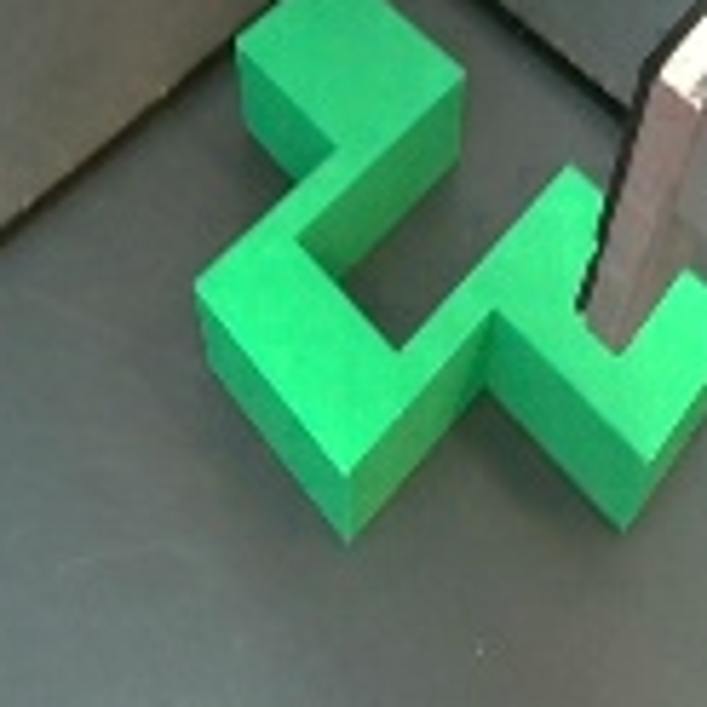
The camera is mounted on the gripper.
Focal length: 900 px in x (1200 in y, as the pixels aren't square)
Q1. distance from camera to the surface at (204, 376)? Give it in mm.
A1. 268 mm

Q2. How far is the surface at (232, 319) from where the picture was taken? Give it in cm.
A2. 24.0 cm

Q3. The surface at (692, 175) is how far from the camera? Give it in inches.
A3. 4.4 in

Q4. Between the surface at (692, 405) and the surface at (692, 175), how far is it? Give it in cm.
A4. 12.9 cm

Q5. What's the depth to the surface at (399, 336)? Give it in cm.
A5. 27.2 cm

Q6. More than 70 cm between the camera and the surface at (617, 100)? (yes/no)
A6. no

